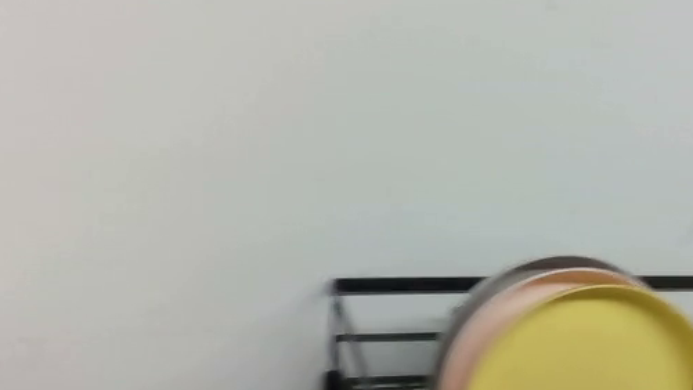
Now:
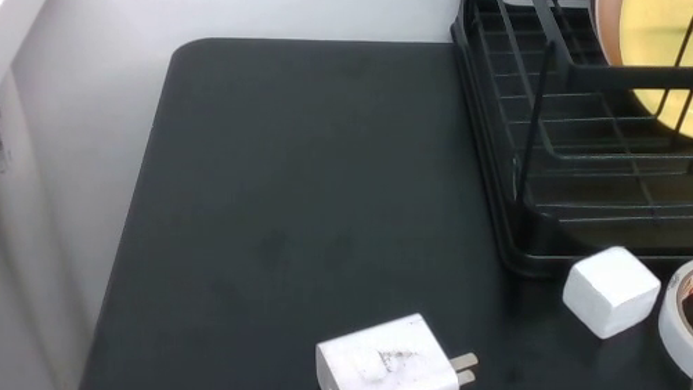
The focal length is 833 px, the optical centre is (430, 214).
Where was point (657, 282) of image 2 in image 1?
out of view
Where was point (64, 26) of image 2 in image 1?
out of view
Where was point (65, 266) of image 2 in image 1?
out of view
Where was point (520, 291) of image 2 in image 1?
out of view
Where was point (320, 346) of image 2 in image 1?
out of view
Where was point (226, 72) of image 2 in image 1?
out of view
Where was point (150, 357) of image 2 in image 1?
out of view
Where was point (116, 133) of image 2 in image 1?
out of view
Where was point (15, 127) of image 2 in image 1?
out of view
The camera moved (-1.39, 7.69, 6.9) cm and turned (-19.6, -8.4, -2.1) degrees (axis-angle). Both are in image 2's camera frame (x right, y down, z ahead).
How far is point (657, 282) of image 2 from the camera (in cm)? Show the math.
In image 1: out of view, so can't triangulate
Estimated depth ≈ 45.1 cm
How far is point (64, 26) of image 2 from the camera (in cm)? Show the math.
In image 1: out of view, so can't triangulate
Estimated depth ≈ 69.0 cm
